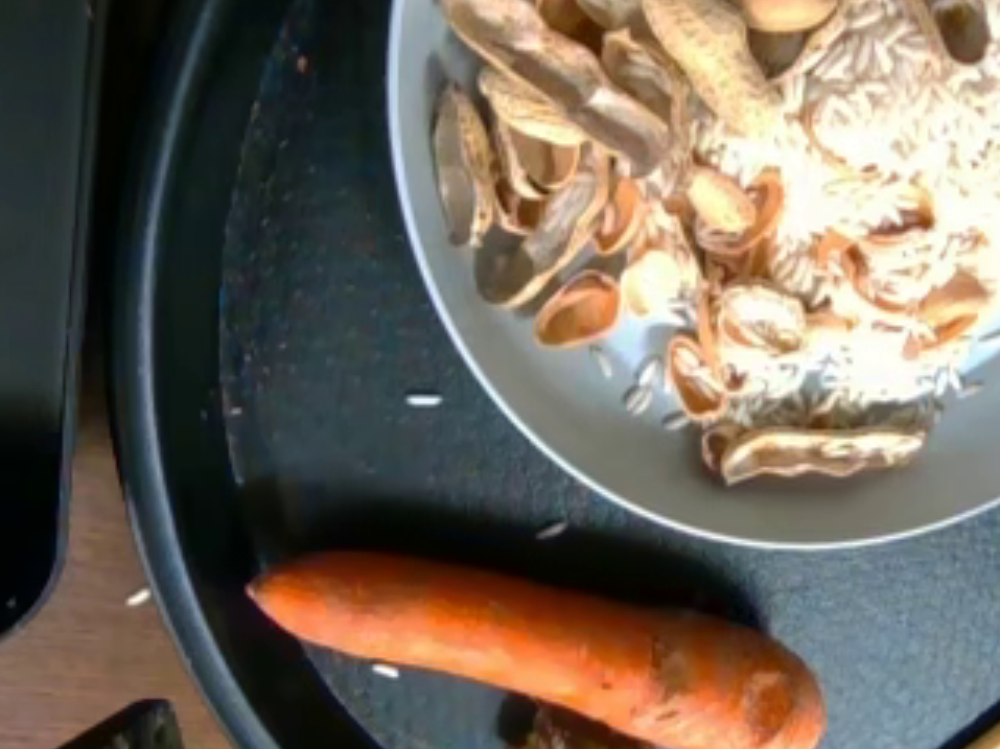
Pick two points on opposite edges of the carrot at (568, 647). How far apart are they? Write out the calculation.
Physical size ≈ 12.2 cm
Opposite edges: (295, 562), (821, 726)
Size in the image = √((821 - 295)² + (726 - 562)²) = 551 px
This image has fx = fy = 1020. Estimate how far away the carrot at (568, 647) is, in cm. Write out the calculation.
Depth = focal length × physical size / size in the image = 1020 × 12.2 / 551 = 22.6 cm
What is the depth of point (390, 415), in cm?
20.5
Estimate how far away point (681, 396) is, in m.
0.209
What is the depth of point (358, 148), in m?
0.182
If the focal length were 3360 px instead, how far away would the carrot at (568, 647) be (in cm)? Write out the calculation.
Depth = focal length × physical size / size in the image = 3360 × 12.2 / 551 = 74.4 cm
